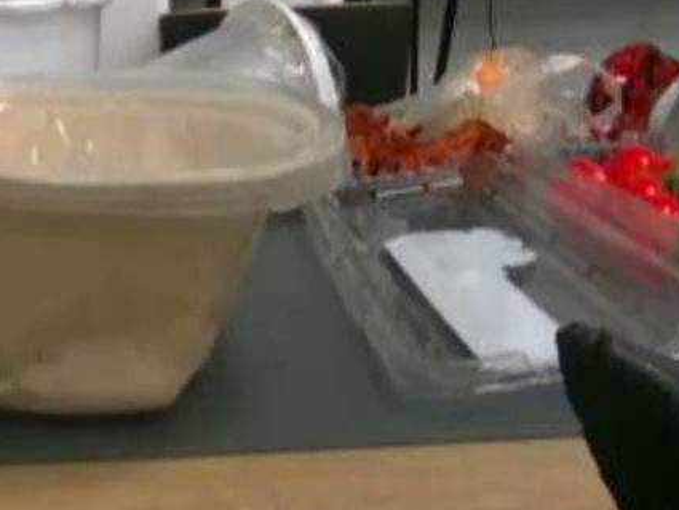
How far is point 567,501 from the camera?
0.203m

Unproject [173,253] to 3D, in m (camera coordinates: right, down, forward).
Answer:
(-0.041, 0.000, 0.193)

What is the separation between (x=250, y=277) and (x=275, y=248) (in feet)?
0.125

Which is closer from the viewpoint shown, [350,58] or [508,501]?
[508,501]

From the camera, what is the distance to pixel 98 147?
0.970 ft

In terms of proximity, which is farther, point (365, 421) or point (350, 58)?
point (350, 58)

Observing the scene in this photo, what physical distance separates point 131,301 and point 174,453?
0.117 feet

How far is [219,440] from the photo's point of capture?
0.710 feet

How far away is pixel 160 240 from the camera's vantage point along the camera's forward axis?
0.189 meters

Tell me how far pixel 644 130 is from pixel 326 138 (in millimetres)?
351

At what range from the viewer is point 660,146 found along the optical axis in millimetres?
477

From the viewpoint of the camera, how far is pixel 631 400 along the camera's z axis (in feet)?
0.357

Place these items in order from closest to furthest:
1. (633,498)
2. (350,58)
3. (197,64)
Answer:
1. (633,498)
2. (197,64)
3. (350,58)

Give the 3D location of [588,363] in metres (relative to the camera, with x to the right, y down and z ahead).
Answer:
(0.035, 0.012, 0.119)

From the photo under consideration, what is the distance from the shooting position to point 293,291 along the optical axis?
0.321m

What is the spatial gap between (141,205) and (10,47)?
10.32 inches

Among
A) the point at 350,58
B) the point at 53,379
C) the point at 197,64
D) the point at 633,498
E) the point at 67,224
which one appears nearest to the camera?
the point at 633,498

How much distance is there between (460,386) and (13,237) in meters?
0.128

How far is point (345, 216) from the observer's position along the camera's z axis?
1.270ft

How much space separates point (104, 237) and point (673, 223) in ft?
0.661

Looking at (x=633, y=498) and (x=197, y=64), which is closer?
(x=633, y=498)

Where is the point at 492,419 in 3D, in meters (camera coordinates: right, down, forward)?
(0.043, 0.036, 0.236)

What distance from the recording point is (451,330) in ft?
0.938
